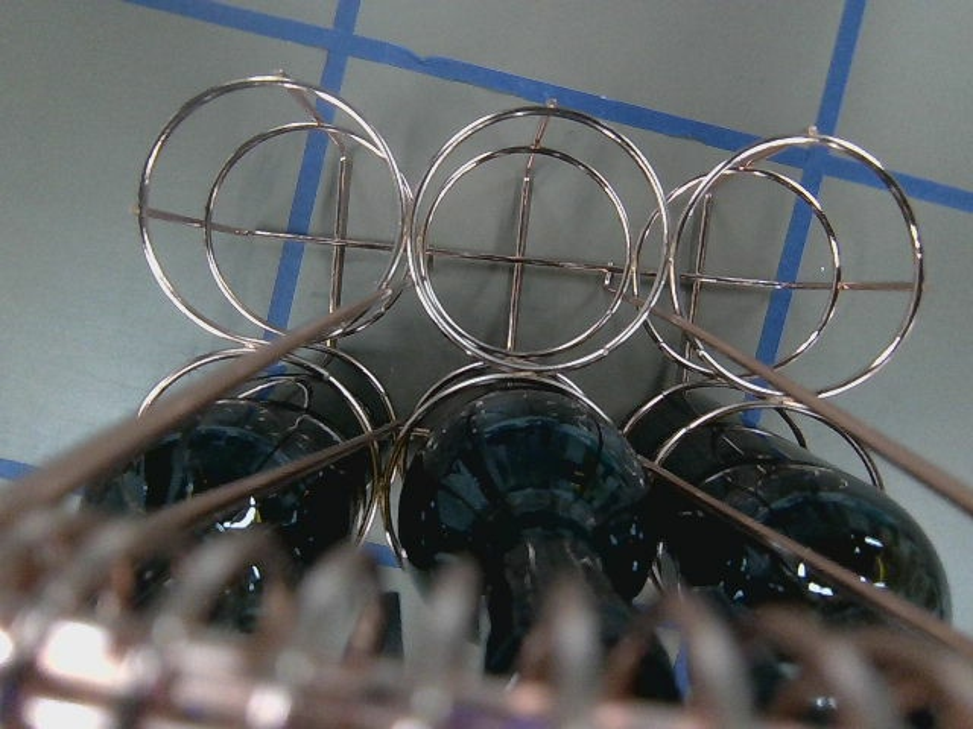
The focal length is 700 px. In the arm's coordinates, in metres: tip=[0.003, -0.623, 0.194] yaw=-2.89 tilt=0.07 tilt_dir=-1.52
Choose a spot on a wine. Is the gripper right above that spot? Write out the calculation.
Wine: at (525, 485)
Where the gripper would land: (510, 473)
Offset right in the picture ~ -0.004 m
Offset up in the picture ~ 0.030 m
Picture right, in the arm's axes = (cos(yaw), sin(yaw)) = (cos(-2.89), sin(-2.89)) = (-0.969, -0.249)
Picture up, in the arm's axes = (-sin(yaw), cos(yaw)) = (0.249, -0.969)
Move = offset right * picture right + offset up * picture up = -0.004 * (-0.969, -0.249) + 0.030 * (0.249, -0.969) = (0.011, -0.028) m
New position = tip + move = (0.003, -0.623) + (0.011, -0.028) = (0.014, -0.651) m
Length of the move = sqrt(0.011**2 + (-0.028)**2) = 0.030 m
Lined up (within 0.02 m)? 0.030 >= 0.02, so no
